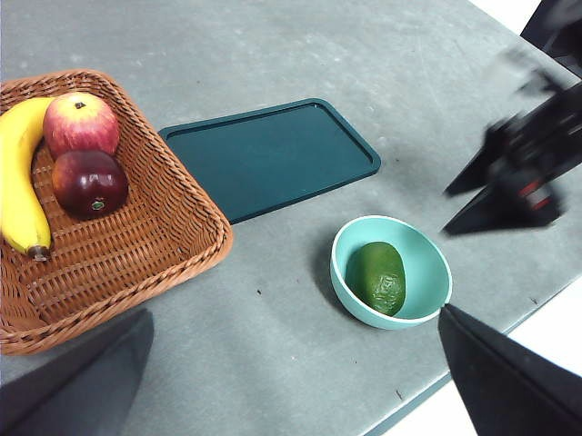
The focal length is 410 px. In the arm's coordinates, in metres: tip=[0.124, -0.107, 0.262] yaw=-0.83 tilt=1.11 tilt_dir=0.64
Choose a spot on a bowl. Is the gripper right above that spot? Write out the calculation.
Bowl: at (428, 263)
Going straight down, the gripper lands: below the image
Error right in the image: about 0.176 m
Error up in the image: about 0.190 m
Image right, in the arm's axes = (cos(yaw), sin(yaw)) = (cos(-0.83), sin(-0.83)) = (0.675, -0.738)
Image up, in the arm's axes = (-sin(yaw), cos(yaw)) = (0.738, 0.675)
Move = error right * image right + error up * image up = 0.176 * (0.675, -0.738) + 0.190 * (0.738, 0.675) = (0.259, -0.002) m
New position = tip + move = (0.124, -0.107) + (0.259, -0.002) = (0.383, -0.109) m
Distance to move = sqrt(0.259^2 + (-0.002)^2) = 0.259 m
Lined up (within 0.02 m)? 0.259 >= 0.02, so no
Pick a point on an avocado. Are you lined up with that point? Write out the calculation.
Avocado: at (377, 277)
Going straight down, the gripper lands: below the image
Error right in the image: about 0.115 m
Error up in the image: about 0.163 m
Image right, in the arm's axes = (cos(yaw), sin(yaw)) = (cos(-0.83), sin(-0.83)) = (0.675, -0.738)
Image up, in the arm's axes = (-sin(yaw), cos(yaw)) = (0.738, 0.675)
Move = error right * image right + error up * image up = 0.115 * (0.675, -0.738) + 0.163 * (0.738, 0.675) = (0.198, 0.025) m
New position = tip + move = (0.124, -0.107) + (0.198, 0.025) = (0.322, -0.082) m
Distance to move = sqrt(0.198^2 + 0.025^2) = 0.200 m
Lined up (within 0.02 m)? 0.200 >= 0.02, so no
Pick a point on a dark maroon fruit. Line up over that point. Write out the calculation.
Dark maroon fruit: at (89, 181)
Going straight down, the gripper lands: below the image
Error right in the image: about -0.156 m
Error up in the image: about 0.212 m
Image right, in the arm's axes = (cos(yaw), sin(yaw)) = (cos(-0.83), sin(-0.83)) = (0.675, -0.738)
Image up, in the arm's axes = (-sin(yaw), cos(yaw)) = (0.738, 0.675)
Move = error right * image right + error up * image up = -0.156 * (0.675, -0.738) + 0.212 * (0.738, 0.675) = (0.051, 0.258) m
New position = tip + move = (0.124, -0.107) + (0.051, 0.258) = (0.175, 0.151) m
Distance to move = sqrt(0.051^2 + 0.258^2) = 0.263 m
Lined up already (within 0.02 m)? 0.263 >= 0.02, so no
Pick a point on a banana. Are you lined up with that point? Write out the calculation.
Banana: at (17, 181)
Going straight down, the gripper lands: below the image
Error right in the image: about -0.218 m
Error up in the image: about 0.211 m
Image right, in the arm's axes = (cos(yaw), sin(yaw)) = (cos(-0.83), sin(-0.83)) = (0.675, -0.738)
Image up, in the arm's axes = (-sin(yaw), cos(yaw)) = (0.738, 0.675)
Move = error right * image right + error up * image up = -0.218 * (0.675, -0.738) + 0.211 * (0.738, 0.675) = (0.009, 0.303) m
New position = tip + move = (0.124, -0.107) + (0.009, 0.303) = (0.133, 0.196) m
Distance to move = sqrt(0.009^2 + 0.303^2) = 0.303 m
Lined up (within 0.02 m)? 0.303 >= 0.02, so no
